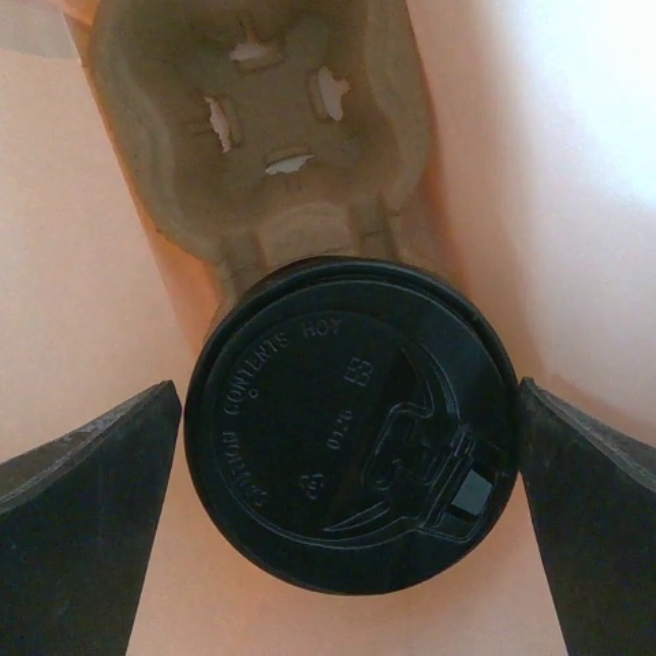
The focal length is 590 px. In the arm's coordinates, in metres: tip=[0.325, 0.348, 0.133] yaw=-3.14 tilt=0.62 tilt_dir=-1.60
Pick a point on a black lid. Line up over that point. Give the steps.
Black lid: pixel (351, 451)
Going straight down, the gripper lands at: (344, 395)
Error right in the picture ≈ 0.001 m
Error up in the picture ≈ -0.009 m
Picture right, in the arm's axes = (cos(yaw), sin(yaw)) = (cos(-3.14), sin(-3.14)) = (-1.000, -0.002)
Picture up, in the arm's axes = (-sin(yaw), cos(yaw)) = (0.002, -1.000)
Move = error right · picture right + error up · picture up = 0.001 · (-1.000, -0.002) + (-0.009) · (0.002, -1.000) = (-0.001, 0.009) m
Goal = tip + move = (0.325, 0.348) + (-0.001, 0.009) = (0.324, 0.357) m
Length of the move = √((-0.001)² + 0.009²) = 0.009 m
Already lined up (within 0.02 m)? 0.009 < 0.02, so yes
